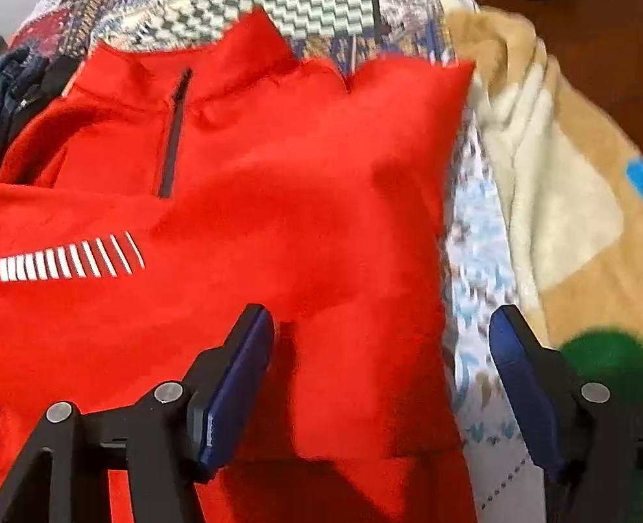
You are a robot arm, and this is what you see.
Between the spot at pixel 541,70 and the spot at pixel 397,374, the greater distance from the camera belongs to the spot at pixel 541,70.
In camera coordinates, the spot at pixel 334,84 has a depth of 24 cm.
Given the spot at pixel 445,143 and the spot at pixel 342,427, the farther one from the lens is the spot at pixel 445,143.
